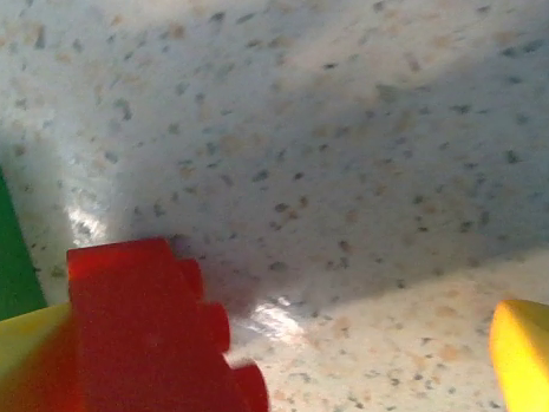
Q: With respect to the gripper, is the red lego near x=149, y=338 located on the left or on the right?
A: left
